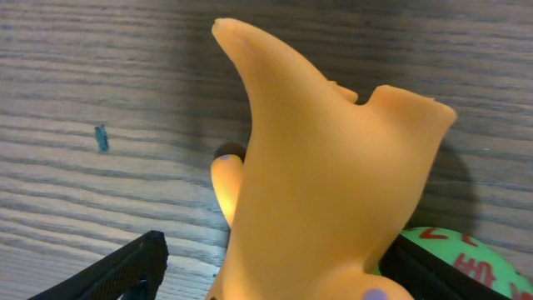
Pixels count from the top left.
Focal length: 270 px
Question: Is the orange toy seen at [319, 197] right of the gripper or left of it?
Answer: right

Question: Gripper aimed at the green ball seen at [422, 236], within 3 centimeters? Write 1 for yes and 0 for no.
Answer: 0

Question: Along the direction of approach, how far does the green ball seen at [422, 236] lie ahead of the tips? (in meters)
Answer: 0.014

